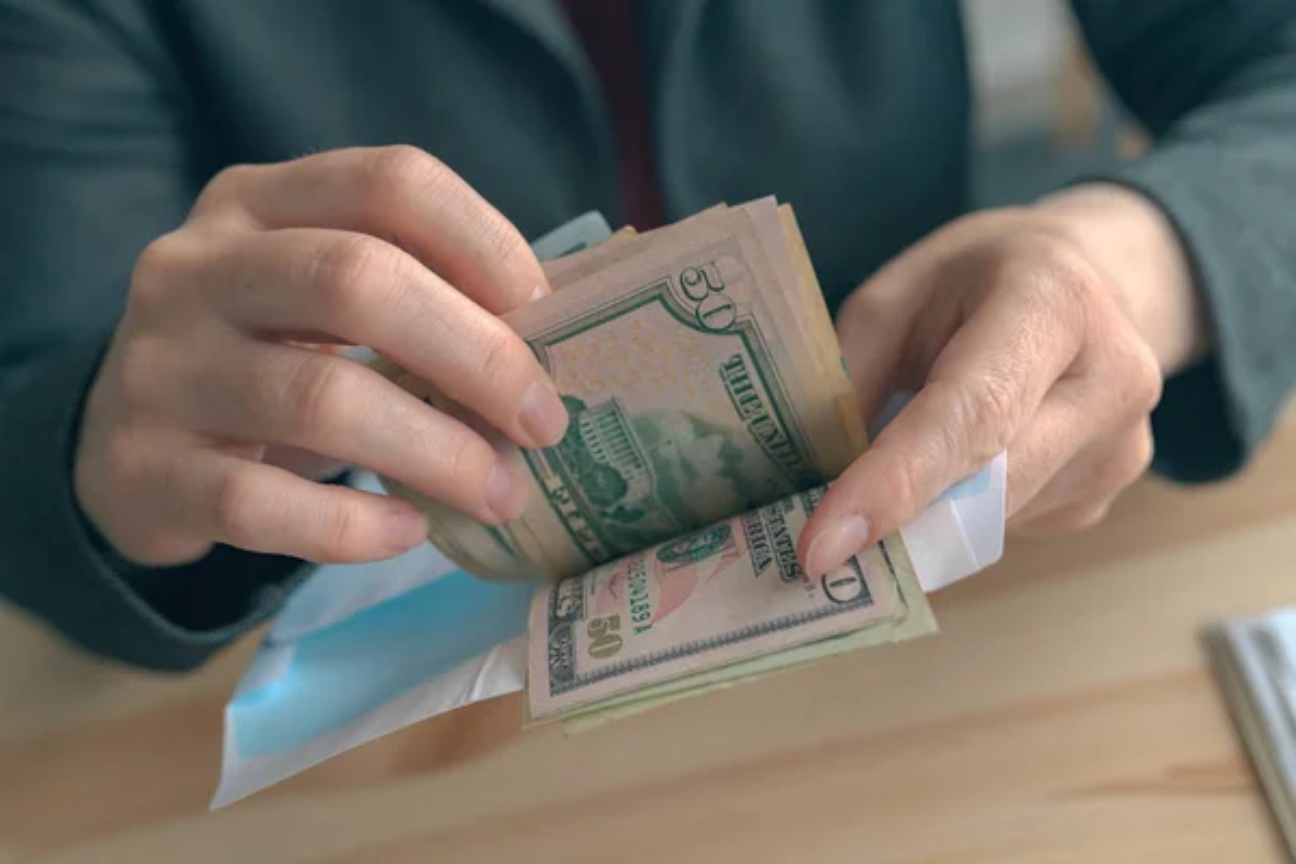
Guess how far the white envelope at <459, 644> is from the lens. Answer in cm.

23.5 centimetres

